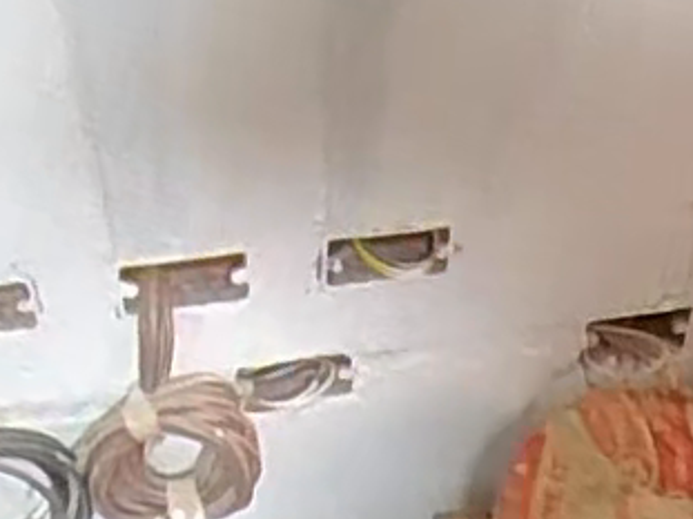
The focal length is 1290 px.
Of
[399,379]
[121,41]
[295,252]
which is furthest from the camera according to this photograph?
[399,379]

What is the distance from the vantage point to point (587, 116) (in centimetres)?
92.8

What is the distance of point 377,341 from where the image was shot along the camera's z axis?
1.061 metres

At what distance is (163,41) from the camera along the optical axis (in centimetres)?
85.7

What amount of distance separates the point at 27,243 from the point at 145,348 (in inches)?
5.60

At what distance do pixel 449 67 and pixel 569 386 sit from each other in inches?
15.07

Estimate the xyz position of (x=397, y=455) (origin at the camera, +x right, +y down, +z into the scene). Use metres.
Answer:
(0.047, 0.180, 1.192)

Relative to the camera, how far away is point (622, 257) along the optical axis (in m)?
1.044

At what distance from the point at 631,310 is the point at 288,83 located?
1.265ft

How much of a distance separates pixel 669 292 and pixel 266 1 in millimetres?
454

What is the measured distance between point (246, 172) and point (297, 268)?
0.323 feet

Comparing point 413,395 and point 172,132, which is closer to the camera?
point 172,132

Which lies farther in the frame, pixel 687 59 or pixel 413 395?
pixel 413 395

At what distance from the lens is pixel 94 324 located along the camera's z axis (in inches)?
39.29

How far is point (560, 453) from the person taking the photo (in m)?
1.008

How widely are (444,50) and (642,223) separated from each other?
0.244 m

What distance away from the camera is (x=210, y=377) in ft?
3.470

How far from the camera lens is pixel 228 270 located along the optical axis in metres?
0.986

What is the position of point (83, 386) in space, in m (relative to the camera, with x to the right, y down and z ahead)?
(-0.212, 0.102, 1.048)

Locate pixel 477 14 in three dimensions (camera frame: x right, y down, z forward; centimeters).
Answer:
(8.8, -16.5, 86.1)

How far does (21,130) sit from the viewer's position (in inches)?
34.33

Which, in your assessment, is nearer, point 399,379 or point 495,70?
point 495,70

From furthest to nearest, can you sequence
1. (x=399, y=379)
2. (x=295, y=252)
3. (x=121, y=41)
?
1. (x=399, y=379)
2. (x=295, y=252)
3. (x=121, y=41)
